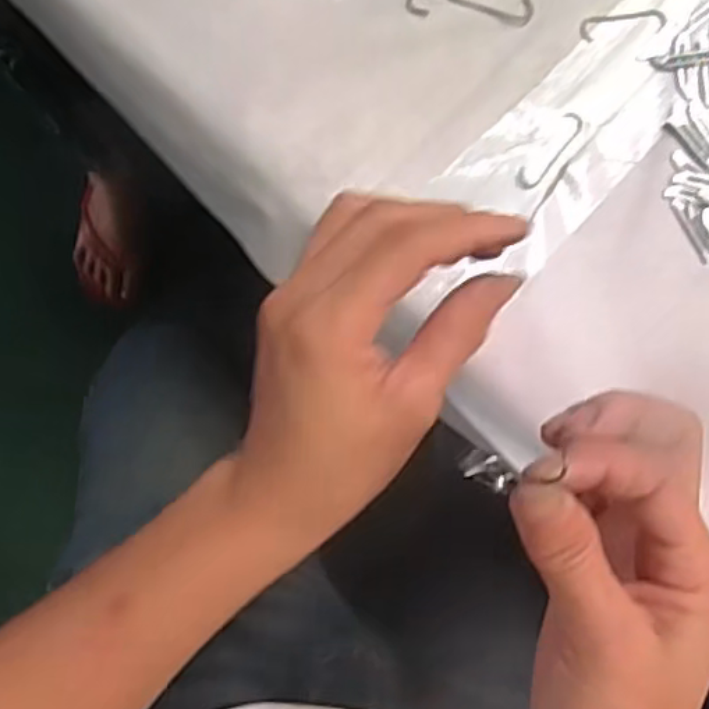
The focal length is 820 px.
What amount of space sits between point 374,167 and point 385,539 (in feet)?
0.989

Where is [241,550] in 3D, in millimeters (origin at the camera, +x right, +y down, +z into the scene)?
(-36, 66, 276)

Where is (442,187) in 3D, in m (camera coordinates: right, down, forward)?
(0.044, -0.078, 0.391)

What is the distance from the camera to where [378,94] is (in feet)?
1.300

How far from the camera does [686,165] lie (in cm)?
39.2

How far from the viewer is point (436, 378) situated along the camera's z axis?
0.273 meters

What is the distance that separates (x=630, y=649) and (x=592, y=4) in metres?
0.315

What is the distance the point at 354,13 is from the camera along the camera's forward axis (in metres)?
0.400

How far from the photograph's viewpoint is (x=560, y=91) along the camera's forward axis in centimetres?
39.9

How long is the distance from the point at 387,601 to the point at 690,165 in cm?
36.4

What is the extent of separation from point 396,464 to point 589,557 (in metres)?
0.080

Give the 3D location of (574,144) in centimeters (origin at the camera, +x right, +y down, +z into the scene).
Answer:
(10.9, -10.1, 39.6)

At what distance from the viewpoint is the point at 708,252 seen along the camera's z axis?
0.388 m

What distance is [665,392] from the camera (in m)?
0.384

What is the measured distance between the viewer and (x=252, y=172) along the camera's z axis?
39.5 cm

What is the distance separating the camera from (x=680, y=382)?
1.258 ft
